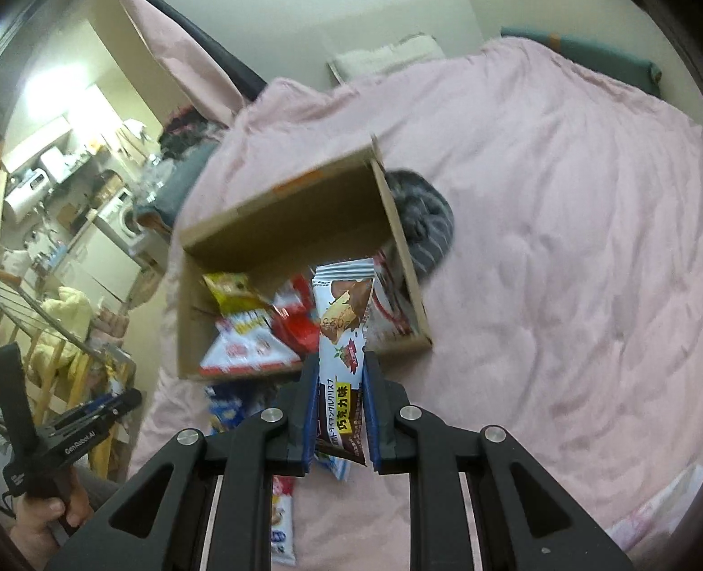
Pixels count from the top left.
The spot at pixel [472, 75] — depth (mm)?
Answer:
678 mm
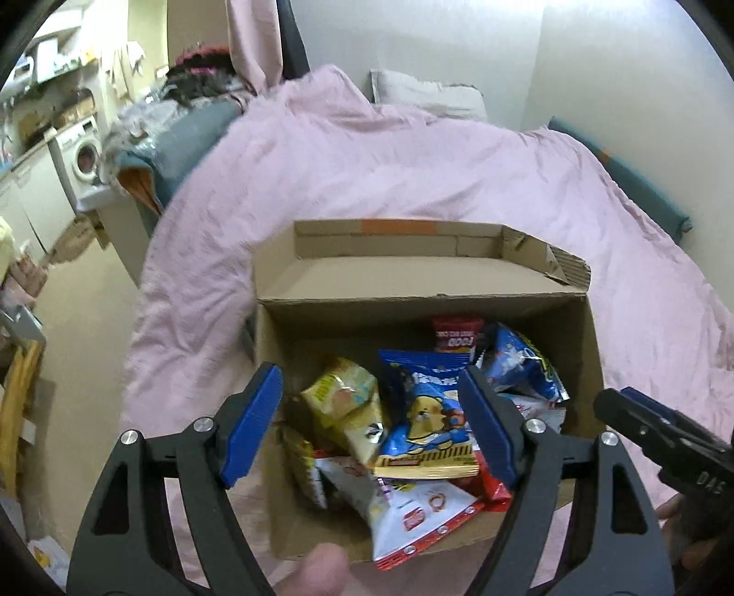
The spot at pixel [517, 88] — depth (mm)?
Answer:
1189 mm
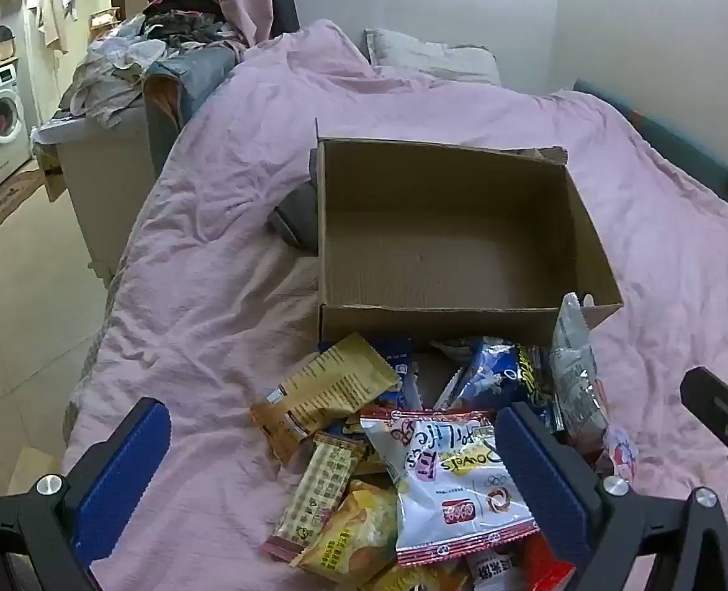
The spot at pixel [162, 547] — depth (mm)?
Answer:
181 mm
